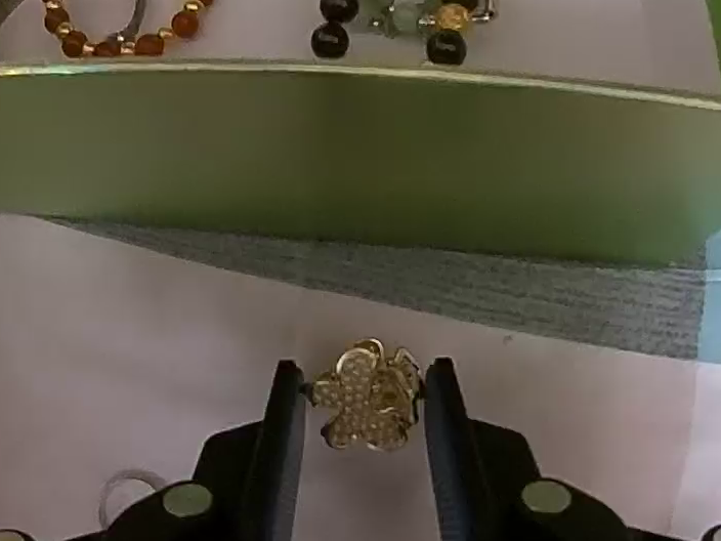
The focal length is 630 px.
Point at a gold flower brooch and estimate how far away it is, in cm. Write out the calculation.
Pixel: (367, 394)
Endpoints: (363, 446), (368, 340)
Span in the image = sqrt((368 - 363)^2 + (446 - 340)^2) = 106 px
Real span: about 2.1 cm
Depth = focal length * real span / span in the image = 630 * 2.1 / 106 = 12.5 cm
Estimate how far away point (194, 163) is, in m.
0.11
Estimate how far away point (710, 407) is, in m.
0.12
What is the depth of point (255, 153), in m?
0.10
